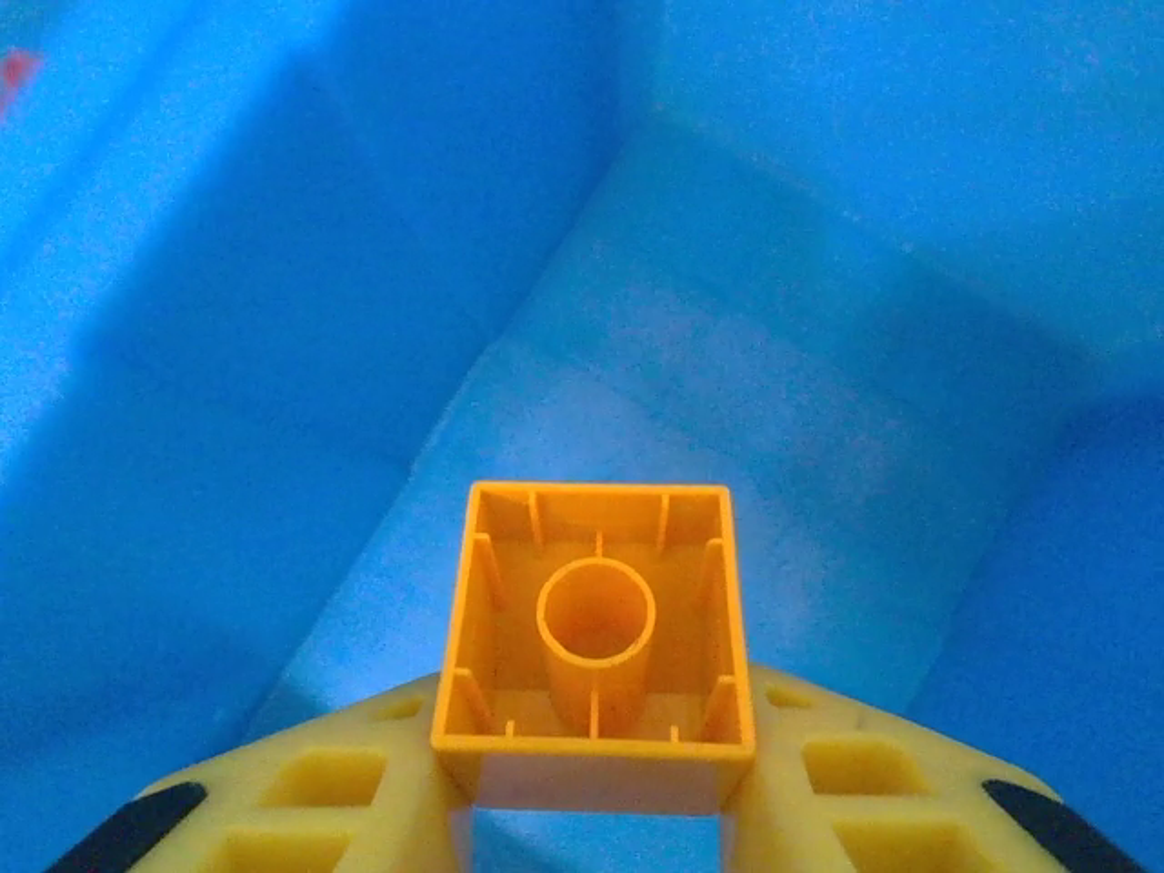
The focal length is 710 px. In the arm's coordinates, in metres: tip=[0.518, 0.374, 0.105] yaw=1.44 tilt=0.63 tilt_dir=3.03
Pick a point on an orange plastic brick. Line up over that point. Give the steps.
Orange plastic brick: pixel (595, 628)
Spot straight below the gripper: (592, 706)
Gap right in the picture: about 0.001 m
Gap up in the picture: about 0.010 m
Picture right, in the arm's axes = (cos(yaw), sin(yaw)) = (cos(1.44), sin(1.44)) = (0.130, 0.991)
Picture up, in the arm's axes = (-sin(yaw), cos(yaw)) = (-0.991, 0.130)
Move = gap right * picture right + gap up * picture up = 0.001 * (0.130, 0.991) + 0.010 * (-0.991, 0.130) = (-0.010, 0.002) m
New position = tip + move = (0.518, 0.374) + (-0.010, 0.002) = (0.508, 0.376) m
Distance to move = sqrt((-0.010)^2 + 0.002^2) = 0.010 m
Lined up to begin with (within 0.02 m)? 0.010 < 0.02, so yes
